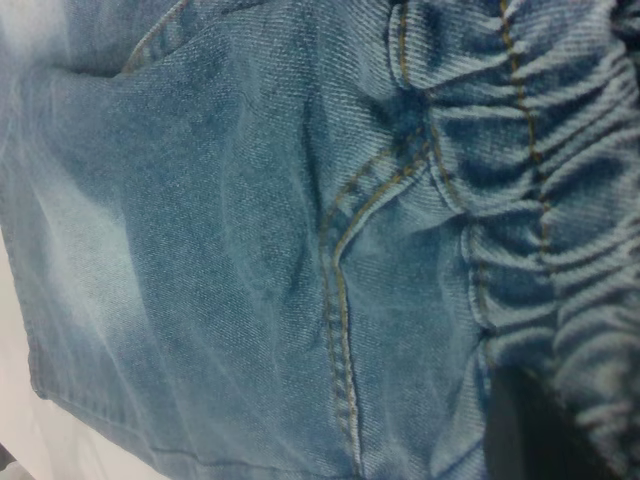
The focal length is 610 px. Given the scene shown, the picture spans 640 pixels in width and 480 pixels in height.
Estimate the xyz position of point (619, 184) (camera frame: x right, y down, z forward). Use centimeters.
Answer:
(4.7, -1.0, 9.6)

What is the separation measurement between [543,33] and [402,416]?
0.097 meters

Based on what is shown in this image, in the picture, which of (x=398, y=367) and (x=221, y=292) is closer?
(x=398, y=367)

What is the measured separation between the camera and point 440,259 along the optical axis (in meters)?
0.128

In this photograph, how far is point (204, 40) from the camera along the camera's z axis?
0.561 feet

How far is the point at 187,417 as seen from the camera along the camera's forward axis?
0.264 metres

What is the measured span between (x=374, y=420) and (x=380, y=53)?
97mm

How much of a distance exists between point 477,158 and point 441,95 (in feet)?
0.045

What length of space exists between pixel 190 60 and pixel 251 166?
0.036m

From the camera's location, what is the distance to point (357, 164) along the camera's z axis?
0.133 metres

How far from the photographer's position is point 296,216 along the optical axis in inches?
6.51

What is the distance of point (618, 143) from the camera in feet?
0.312

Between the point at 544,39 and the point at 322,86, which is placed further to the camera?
the point at 322,86

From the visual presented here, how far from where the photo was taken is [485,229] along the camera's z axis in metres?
0.115

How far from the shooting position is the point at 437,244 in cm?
12.7

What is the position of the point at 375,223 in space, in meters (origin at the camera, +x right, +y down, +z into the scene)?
(0.014, -0.005, 0.137)

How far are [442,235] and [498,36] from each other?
41 mm

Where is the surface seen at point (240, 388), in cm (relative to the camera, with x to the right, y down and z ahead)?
(-2.7, 5.1, 21.8)

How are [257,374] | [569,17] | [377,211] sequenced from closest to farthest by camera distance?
[569,17]
[377,211]
[257,374]

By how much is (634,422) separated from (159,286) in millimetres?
189

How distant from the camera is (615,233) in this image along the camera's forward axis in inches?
3.82

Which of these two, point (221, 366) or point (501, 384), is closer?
point (501, 384)

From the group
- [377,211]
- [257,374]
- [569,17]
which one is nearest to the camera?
[569,17]
